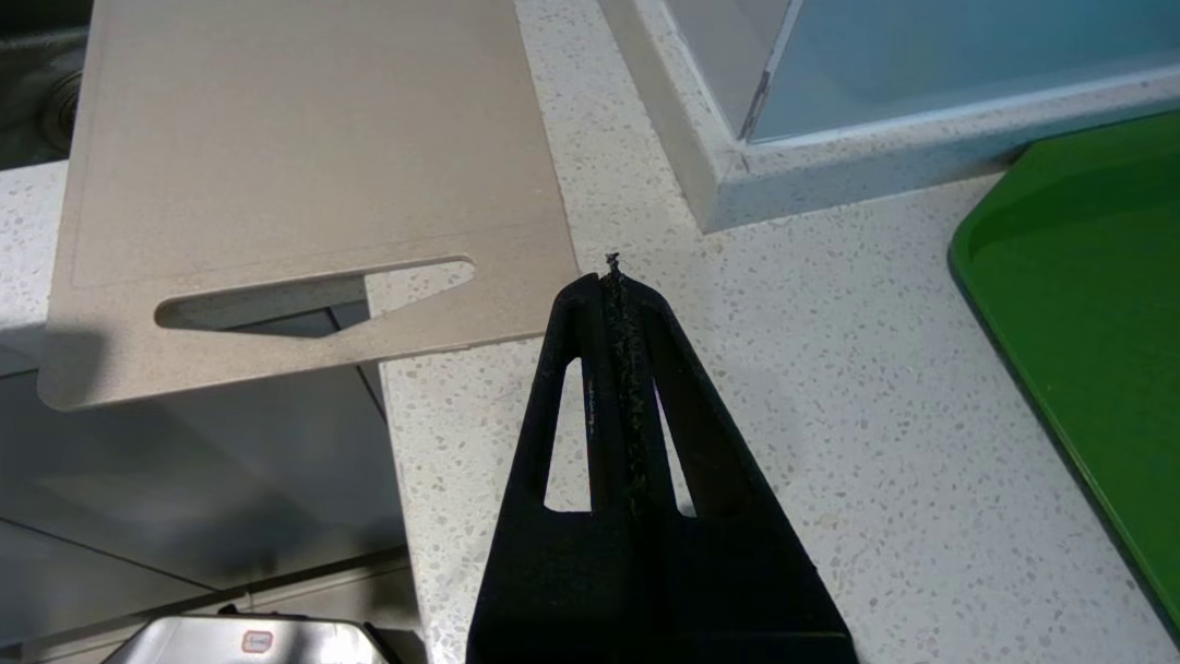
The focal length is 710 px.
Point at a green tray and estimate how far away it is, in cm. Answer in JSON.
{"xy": [1119, 310], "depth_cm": 35.8}
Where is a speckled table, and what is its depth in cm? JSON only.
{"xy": [824, 421], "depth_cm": 32.3}
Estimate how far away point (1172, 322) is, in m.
0.355
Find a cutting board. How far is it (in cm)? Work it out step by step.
Pixel: (298, 145)
Opposite edges: (70, 168), (553, 168)
Apparent size = 553 - 70 = 483 px
Actual size ≈ 25.9 cm
Distance from the camera = focal length * actual size / apparent size = 710 * 25.9 / 483 = 38.1 cm
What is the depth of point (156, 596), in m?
0.949
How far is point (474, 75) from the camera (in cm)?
41.2
